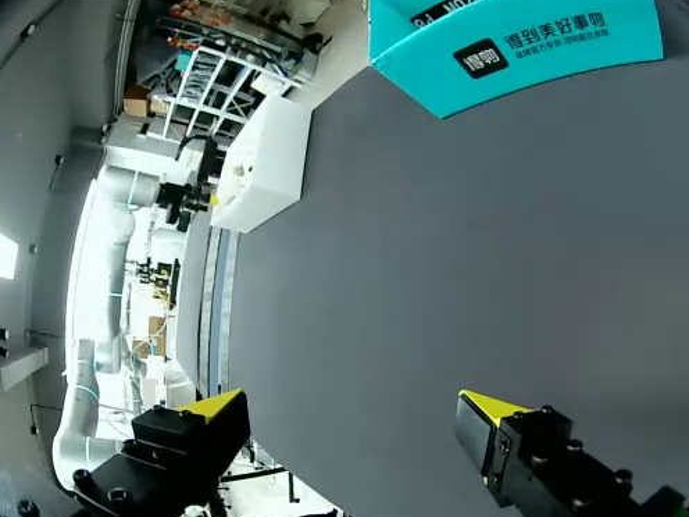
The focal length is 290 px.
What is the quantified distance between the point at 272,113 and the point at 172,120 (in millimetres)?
5001

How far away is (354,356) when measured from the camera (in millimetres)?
470

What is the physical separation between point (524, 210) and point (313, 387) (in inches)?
19.33

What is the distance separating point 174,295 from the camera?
11.547 ft

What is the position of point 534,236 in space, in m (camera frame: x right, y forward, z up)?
(0.212, 0.278, 0.030)

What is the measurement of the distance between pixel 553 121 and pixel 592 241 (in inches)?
6.34

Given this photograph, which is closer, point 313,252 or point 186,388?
point 313,252

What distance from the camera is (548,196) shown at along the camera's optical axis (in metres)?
0.270

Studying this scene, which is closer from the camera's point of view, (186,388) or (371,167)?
(371,167)

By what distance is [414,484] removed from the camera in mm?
317

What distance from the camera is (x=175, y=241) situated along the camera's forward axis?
3639mm

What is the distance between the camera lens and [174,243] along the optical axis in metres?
3.749

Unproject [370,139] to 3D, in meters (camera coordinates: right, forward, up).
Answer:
(0.049, 0.546, 0.238)

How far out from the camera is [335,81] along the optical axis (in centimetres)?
246.8

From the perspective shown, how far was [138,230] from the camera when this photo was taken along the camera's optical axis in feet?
12.543

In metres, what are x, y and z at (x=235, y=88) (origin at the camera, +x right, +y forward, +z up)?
(-1.462, 3.260, 2.328)

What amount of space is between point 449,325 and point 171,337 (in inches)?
181.59

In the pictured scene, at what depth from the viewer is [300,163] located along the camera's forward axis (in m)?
0.736

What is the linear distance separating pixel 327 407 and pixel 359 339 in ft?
0.531

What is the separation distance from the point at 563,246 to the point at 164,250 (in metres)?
4.466

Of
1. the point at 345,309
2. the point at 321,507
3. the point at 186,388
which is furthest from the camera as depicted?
the point at 186,388

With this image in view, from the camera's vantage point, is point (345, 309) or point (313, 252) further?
point (313, 252)

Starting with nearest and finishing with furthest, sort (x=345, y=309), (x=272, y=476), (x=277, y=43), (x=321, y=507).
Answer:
(x=345, y=309) → (x=321, y=507) → (x=272, y=476) → (x=277, y=43)
